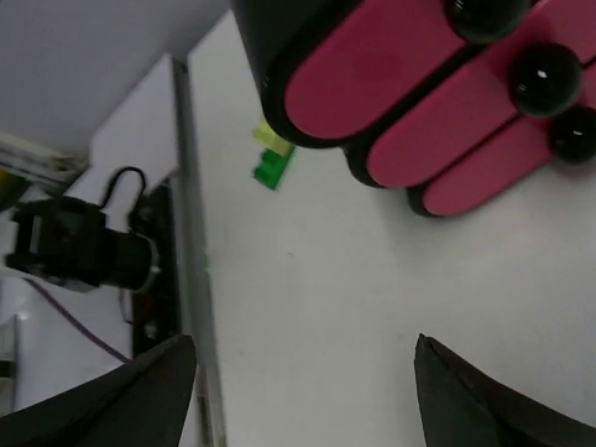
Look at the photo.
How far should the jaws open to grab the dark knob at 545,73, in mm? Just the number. 29
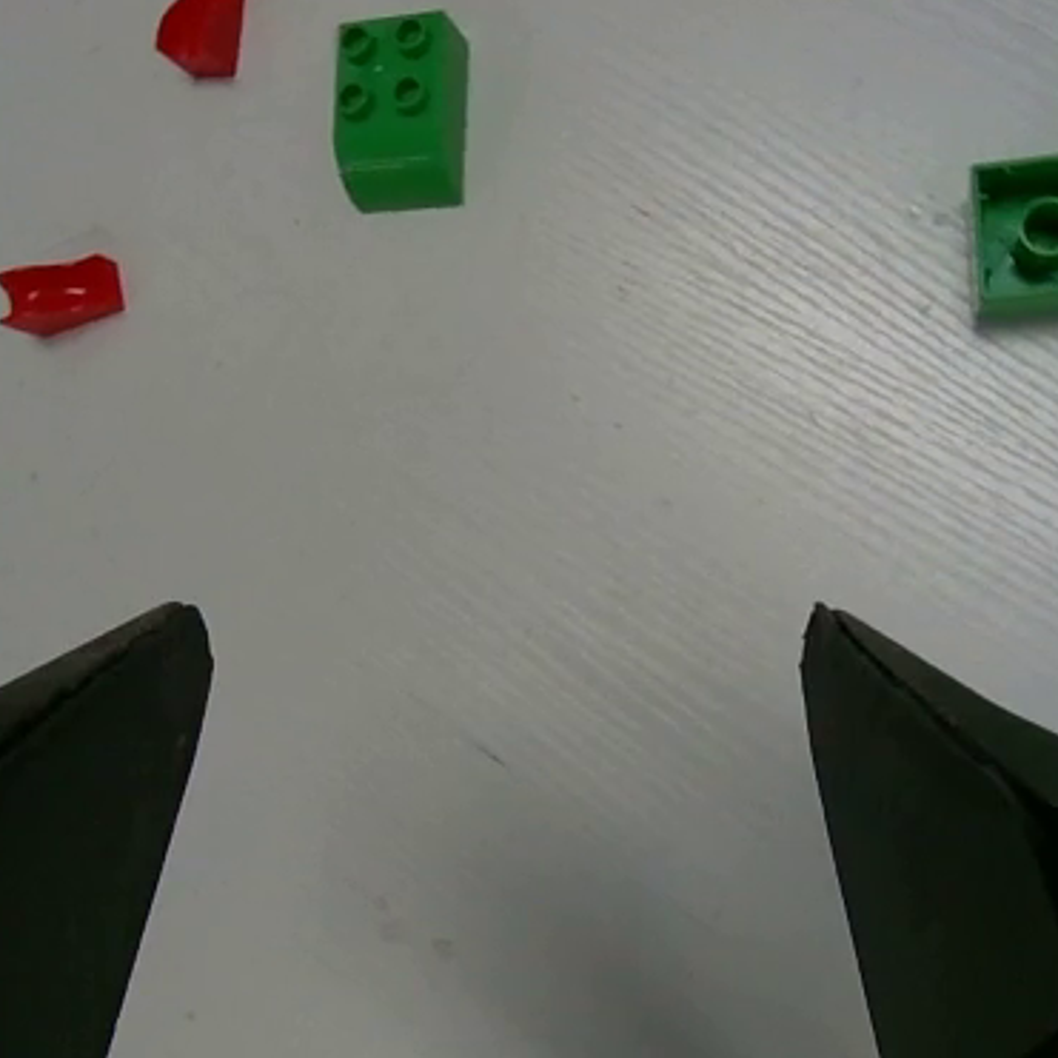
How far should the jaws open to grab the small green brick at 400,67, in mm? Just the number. 36
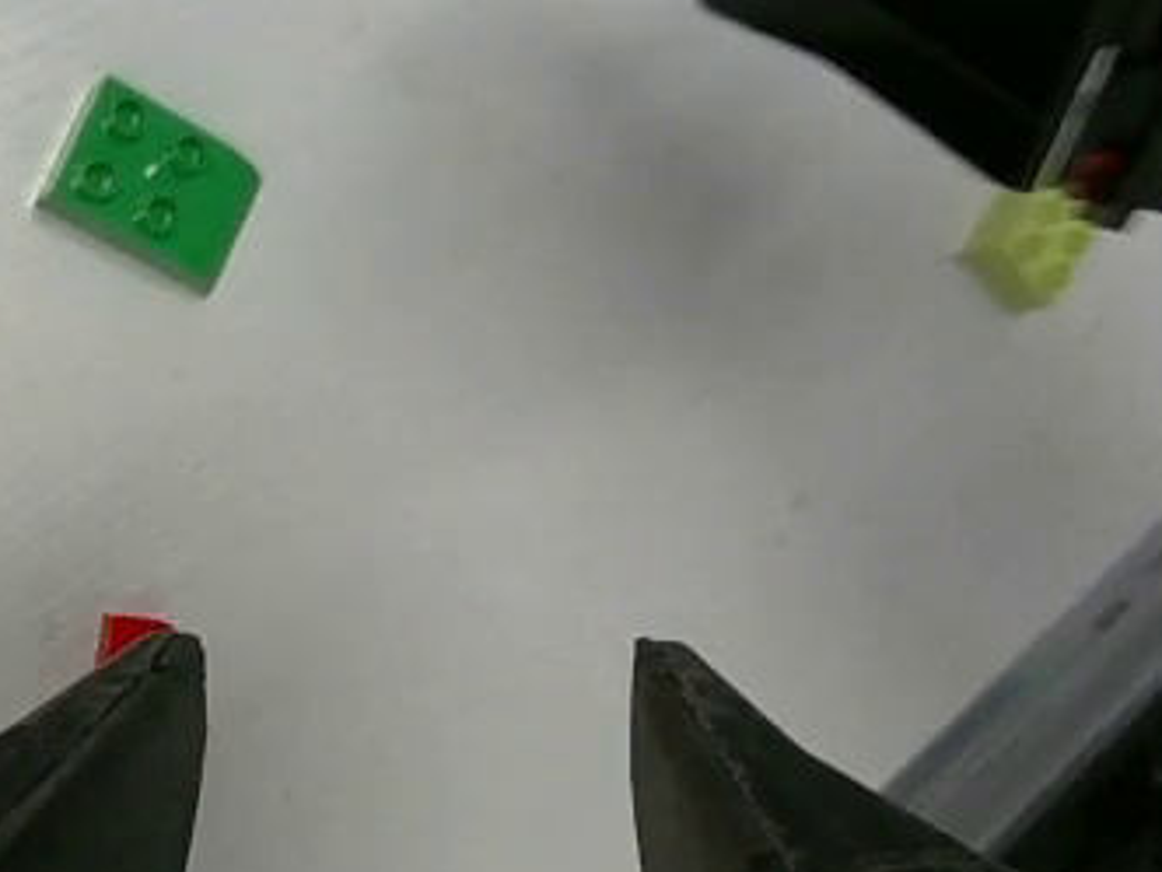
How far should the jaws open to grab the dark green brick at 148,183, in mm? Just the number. 44
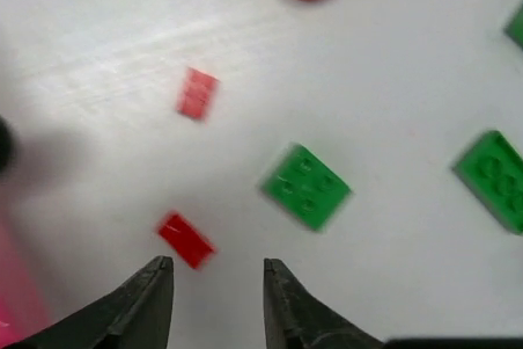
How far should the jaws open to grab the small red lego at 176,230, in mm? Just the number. 16
